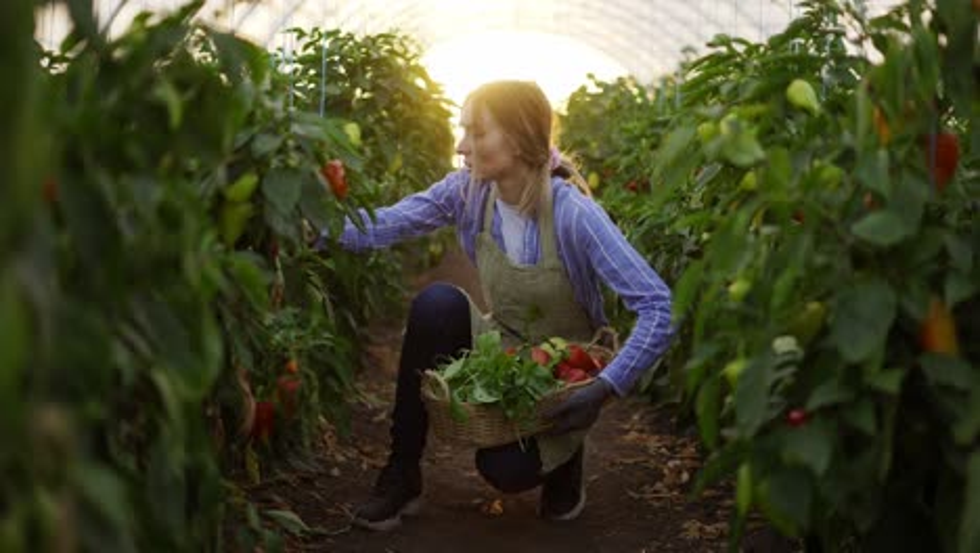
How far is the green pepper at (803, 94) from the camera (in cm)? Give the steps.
Endpoints: (792, 80), (818, 113)
Physical size ≈ 7.6 cm
Apparent size = √((818 − 792)² + (113 − 80)²) = 42 px
Focal length ≈ 1300 px
Distance from the camera = focal length × physical size ÷ apparent size = 1300 × 7.6 ÷ 42 = 235.2 cm
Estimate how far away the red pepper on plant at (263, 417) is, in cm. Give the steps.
Endpoints: (267, 400), (260, 438)
Physical size ≈ 8.9 cm
Apparent size = √((267 − 260)² + (438 − 400)²) = 39 px
Distance from the camera = focal length × physical size ÷ apparent size = 1300 × 8.9 ÷ 39 = 296.7 cm
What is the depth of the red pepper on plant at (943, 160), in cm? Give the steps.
Endpoints: (940, 131), (943, 189)
Physical size ≈ 9.7 cm
Apparent size = √((943 − 940)² + (189 − 131)²) = 58 px
Distance from the camera = focal length × physical size ÷ apparent size = 1300 × 9.7 ÷ 58 = 217.4 cm
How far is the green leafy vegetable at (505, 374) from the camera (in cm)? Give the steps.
Endpoints: (428, 372), (554, 371)
Physical size ≈ 32.1 cm
Apparent size = √((554 − 428)² + (372 − 371)²) = 126 px
Distance from the camera = focal length × physical size ÷ apparent size = 1300 × 32.1 ÷ 126 = 331.2 cm
